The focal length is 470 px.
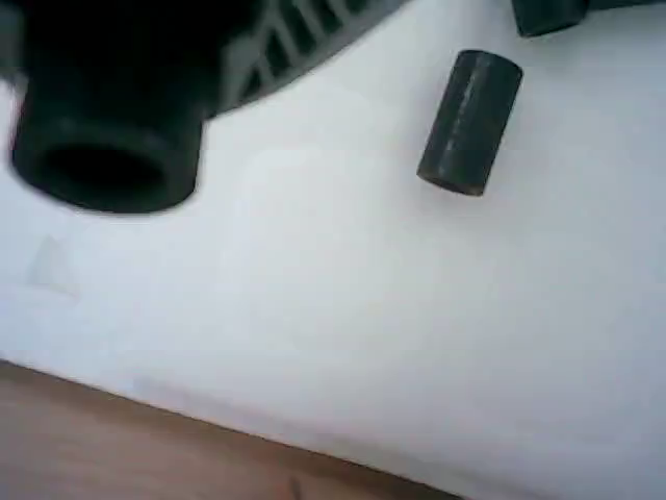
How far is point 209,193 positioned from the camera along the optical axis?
0.929ft

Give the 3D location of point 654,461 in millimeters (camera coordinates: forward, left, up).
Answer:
(288, -201, -134)

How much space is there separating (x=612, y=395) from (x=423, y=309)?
0.418 feet

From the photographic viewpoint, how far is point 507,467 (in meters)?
0.280

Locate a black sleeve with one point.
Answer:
[470,124]

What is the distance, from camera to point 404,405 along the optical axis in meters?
0.281

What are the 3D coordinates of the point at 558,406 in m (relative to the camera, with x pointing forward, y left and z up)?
(0.286, -0.139, -0.099)

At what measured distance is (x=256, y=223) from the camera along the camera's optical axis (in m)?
0.284

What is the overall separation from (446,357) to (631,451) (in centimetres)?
12.7

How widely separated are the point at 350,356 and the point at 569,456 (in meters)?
0.145

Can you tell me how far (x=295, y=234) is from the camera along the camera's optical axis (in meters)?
0.284

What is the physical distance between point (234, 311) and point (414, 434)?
0.128 meters

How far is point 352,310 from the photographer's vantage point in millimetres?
282

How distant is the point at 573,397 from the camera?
0.943 ft

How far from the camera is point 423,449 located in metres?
0.278
